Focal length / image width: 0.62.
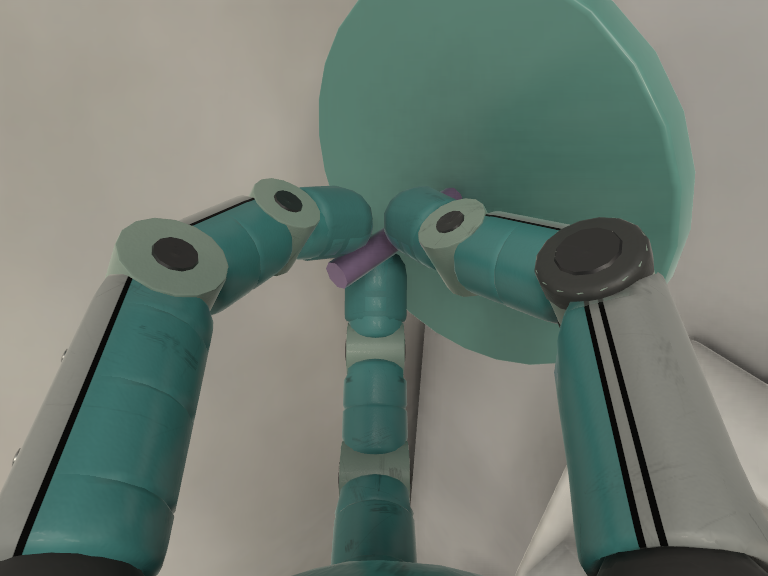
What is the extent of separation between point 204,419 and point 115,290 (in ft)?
0.96

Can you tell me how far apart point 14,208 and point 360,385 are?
6.89 inches

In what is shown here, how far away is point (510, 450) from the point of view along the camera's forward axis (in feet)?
1.25

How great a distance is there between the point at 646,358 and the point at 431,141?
0.10 meters

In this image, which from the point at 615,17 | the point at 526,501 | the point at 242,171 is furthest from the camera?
the point at 526,501

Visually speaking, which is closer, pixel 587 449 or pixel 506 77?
pixel 587 449

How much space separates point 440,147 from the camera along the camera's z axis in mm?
145

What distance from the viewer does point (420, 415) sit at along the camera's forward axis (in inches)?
19.74

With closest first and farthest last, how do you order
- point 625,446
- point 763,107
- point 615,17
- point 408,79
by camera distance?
1. point 625,446
2. point 615,17
3. point 408,79
4. point 763,107

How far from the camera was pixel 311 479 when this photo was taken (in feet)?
1.52

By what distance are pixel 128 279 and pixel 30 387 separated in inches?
9.19

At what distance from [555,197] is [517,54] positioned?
3.6cm

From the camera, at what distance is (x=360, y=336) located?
0.13 metres

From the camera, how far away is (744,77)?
167mm

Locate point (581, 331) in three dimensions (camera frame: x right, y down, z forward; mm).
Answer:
(28, 6, 70)

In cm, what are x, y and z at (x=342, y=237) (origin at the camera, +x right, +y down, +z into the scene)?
(-1.0, -1.2, 11.8)

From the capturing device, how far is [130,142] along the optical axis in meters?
0.21

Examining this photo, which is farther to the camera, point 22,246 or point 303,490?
point 303,490

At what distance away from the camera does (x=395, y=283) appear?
13.5 centimetres

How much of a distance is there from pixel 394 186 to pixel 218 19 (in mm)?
116

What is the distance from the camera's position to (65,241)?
0.22 m

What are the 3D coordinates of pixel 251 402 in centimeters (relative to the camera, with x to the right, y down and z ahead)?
(-9.7, 8.4, 35.3)

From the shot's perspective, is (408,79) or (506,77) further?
(408,79)
